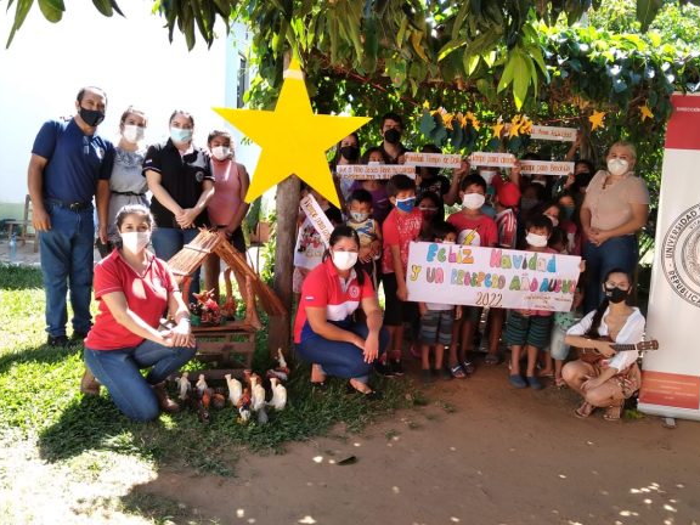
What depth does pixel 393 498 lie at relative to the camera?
369cm

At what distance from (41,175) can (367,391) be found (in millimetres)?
2839

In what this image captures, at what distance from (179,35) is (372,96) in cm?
380

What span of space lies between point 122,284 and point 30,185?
1.59 meters

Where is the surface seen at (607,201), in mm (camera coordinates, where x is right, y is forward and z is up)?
(1842, 5084, 440)

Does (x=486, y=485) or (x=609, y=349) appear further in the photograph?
(x=609, y=349)

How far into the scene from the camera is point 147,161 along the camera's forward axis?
535 centimetres

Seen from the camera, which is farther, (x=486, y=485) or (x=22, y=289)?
(x=22, y=289)

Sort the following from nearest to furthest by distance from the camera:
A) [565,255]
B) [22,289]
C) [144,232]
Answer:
[144,232], [565,255], [22,289]

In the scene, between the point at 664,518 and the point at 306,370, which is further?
the point at 306,370

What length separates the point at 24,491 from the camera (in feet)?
11.5

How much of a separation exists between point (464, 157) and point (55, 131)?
3.11 meters

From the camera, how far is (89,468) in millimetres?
3761

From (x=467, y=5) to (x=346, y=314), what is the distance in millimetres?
2996

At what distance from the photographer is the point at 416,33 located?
9.75ft

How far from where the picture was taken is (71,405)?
4.47 meters

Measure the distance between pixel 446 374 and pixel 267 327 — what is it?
1.49m

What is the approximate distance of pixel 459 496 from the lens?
373 centimetres

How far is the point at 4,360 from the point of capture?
5.18 m

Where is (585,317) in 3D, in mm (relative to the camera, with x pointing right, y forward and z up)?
(1624, 4907, -382)

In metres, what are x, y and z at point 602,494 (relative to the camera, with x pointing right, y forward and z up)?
(1.36, 3.82, -1.25)

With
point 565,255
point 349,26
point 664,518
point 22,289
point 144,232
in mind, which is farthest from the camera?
point 22,289

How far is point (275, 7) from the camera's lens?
2793mm
